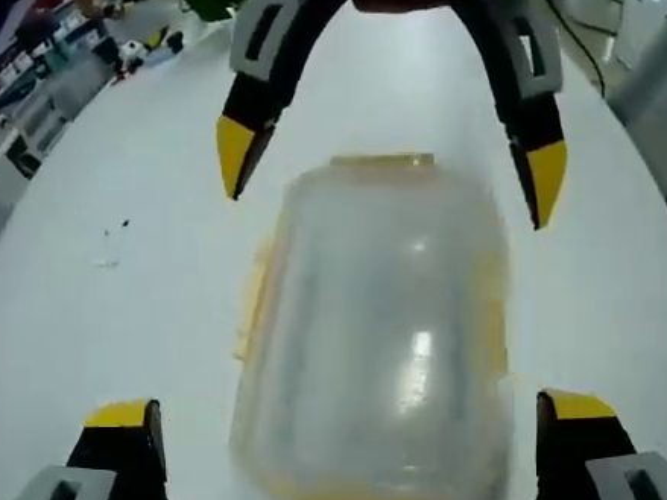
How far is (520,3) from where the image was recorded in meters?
0.082

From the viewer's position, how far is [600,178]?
22.3cm

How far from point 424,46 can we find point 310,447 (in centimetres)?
49.9

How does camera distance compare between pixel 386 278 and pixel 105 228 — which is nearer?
pixel 386 278

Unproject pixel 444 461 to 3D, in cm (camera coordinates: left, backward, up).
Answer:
(-6.2, -14.8, -12.2)

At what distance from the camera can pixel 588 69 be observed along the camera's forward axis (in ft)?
5.320

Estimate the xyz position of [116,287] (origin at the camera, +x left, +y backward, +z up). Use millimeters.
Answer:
(219, -269, -37)

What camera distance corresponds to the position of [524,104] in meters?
0.104

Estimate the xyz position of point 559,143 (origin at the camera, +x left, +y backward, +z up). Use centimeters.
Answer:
(-9.8, -11.0, 4.7)

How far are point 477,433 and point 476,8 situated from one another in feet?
0.704

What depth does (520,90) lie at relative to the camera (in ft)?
0.332

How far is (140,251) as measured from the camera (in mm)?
286

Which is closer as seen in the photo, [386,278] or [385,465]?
[385,465]

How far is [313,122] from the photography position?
1.082 feet

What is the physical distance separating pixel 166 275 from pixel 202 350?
0.086 meters

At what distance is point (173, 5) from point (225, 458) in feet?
3.242

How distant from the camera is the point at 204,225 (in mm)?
282

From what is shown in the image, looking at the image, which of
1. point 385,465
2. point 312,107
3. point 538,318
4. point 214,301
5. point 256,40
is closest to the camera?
point 256,40

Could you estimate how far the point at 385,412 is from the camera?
0.170m

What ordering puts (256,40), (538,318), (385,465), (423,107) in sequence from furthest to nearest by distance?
(423,107) → (538,318) → (385,465) → (256,40)

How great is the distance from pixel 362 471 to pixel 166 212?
0.296m

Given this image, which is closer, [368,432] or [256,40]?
[256,40]

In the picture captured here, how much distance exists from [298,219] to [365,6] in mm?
167
